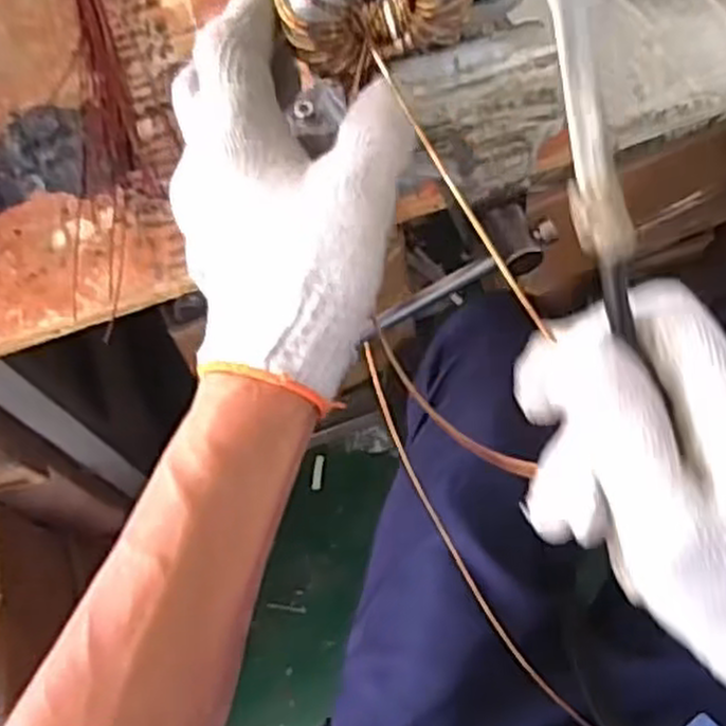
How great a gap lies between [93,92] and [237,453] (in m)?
0.328

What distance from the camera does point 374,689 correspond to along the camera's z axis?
50.2cm

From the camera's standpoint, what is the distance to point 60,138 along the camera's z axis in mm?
551

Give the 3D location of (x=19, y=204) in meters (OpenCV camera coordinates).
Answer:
(-0.190, -0.085, 0.535)

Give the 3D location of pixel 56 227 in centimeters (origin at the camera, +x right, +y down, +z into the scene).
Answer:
(-16.8, -7.2, 52.8)

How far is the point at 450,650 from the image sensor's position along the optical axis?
46.8 cm

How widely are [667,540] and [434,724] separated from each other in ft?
0.886

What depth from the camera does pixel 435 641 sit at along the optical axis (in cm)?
47.3

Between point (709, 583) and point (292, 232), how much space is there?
196 mm

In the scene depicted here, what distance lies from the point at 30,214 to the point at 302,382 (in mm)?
277

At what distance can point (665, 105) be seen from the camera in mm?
513

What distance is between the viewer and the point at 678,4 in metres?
0.540

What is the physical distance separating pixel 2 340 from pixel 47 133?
13.2 cm

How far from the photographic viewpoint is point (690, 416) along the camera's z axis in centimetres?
25.0

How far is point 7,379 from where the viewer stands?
80.6cm

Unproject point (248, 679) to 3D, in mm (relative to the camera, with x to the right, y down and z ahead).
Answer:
(-150, 431, 1109)

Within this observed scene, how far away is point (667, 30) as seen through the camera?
0.531 meters
